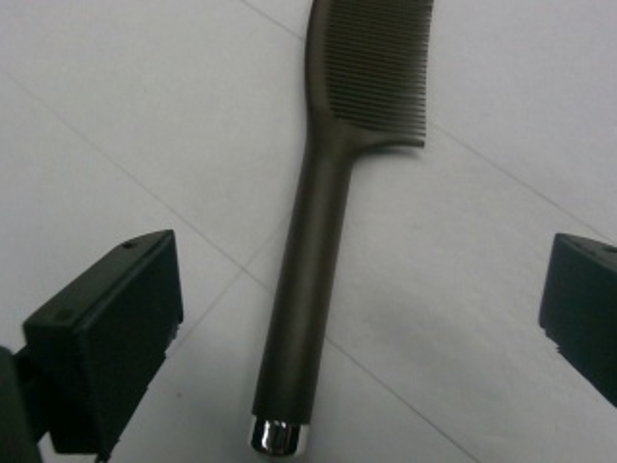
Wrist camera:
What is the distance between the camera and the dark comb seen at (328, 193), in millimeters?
~150 millimeters.
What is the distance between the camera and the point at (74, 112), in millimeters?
~181 millimeters.
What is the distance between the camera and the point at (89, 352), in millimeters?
~64 millimeters.
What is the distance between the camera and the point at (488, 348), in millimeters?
~145 millimeters.
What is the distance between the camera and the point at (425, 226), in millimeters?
~158 millimeters.
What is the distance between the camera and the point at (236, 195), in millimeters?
~166 millimeters.
